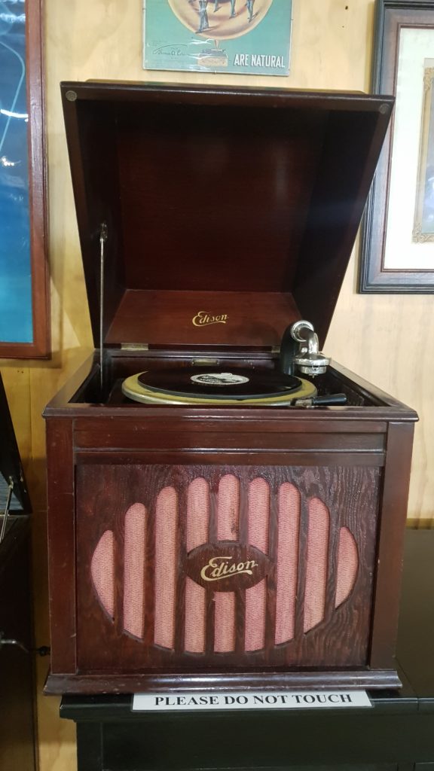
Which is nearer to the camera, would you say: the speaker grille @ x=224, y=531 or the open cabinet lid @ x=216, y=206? speaker grille
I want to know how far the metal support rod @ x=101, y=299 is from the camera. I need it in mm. 1275
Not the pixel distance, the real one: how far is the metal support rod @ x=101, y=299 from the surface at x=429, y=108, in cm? 65.4
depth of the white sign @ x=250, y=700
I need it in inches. 41.1
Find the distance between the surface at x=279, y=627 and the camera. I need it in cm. 105.5
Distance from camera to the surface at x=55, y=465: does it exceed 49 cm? Yes
